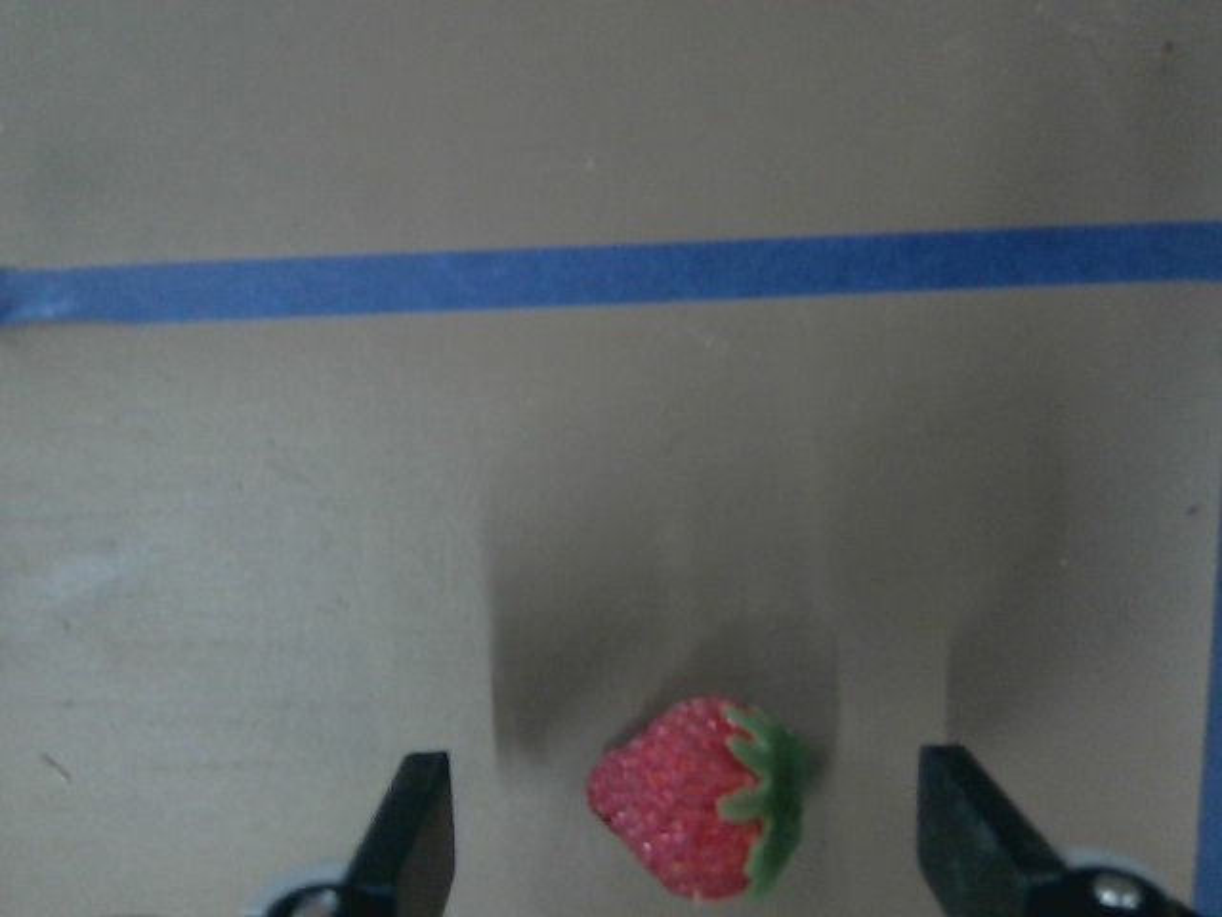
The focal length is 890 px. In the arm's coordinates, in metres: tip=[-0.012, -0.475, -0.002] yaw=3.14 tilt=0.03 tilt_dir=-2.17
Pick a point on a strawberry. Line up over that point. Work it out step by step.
Strawberry: pixel (701, 793)
Going straight down, the gripper lands at: (681, 780)
Error right in the image ≈ 0.002 m
Error up in the image ≈ 0.008 m
Image right, in the arm's axes = (cos(yaw), sin(yaw)) = (cos(3.14), sin(3.14)) = (-1.000, 0.002)
Image up, in the arm's axes = (-sin(yaw), cos(yaw)) = (-0.002, -1.000)
Move = error right × image right + error up × image up = 0.002 × (-1.000, 0.002) + 0.008 × (-0.002, -1.000) = (-0.002, -0.008) m
Target = tip + move = (-0.012, -0.475) + (-0.002, -0.008) = (-0.014, -0.483) m
Length of the move = √((-0.002)² + (-0.008)²) = 0.008 m
Lined up already (within 0.02 m)? 0.008 < 0.02, so yes
